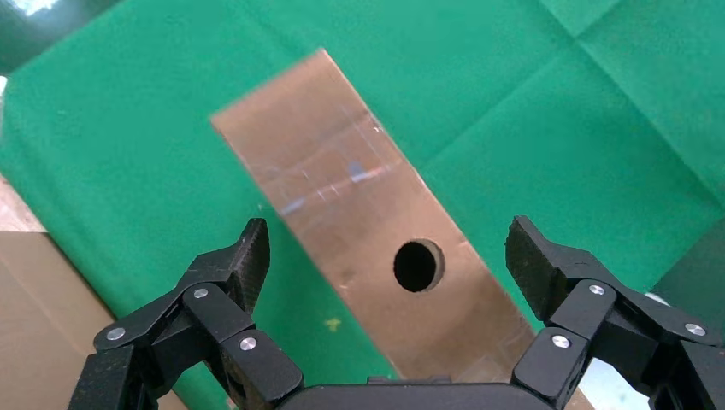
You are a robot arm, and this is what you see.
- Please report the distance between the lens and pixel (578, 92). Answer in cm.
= 30.3
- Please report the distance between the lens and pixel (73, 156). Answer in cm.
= 25.8
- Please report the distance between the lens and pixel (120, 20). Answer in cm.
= 26.7
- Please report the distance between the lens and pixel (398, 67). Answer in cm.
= 29.1
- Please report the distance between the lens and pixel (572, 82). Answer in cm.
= 30.4
